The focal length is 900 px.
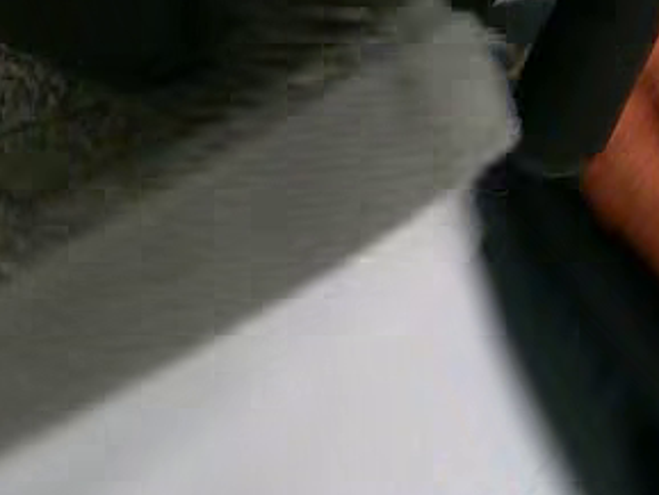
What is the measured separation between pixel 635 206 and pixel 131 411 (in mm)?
139

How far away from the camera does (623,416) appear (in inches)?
11.27

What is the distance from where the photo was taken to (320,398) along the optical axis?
0.801 ft

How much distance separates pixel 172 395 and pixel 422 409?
8.8 centimetres

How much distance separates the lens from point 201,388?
216 millimetres

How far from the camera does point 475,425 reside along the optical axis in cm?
28.6

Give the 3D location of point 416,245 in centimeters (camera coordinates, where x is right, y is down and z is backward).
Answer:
(2.6, -0.1, -28.0)

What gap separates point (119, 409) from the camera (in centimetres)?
20.2

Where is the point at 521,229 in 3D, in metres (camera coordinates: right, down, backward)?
(0.059, -0.006, -0.286)

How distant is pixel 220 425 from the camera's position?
0.724ft

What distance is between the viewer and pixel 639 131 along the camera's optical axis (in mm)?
233

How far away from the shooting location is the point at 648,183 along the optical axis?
0.768 ft

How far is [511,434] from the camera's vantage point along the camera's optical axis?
0.974 ft

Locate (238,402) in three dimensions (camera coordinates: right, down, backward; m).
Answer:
(-0.023, 0.038, -0.226)
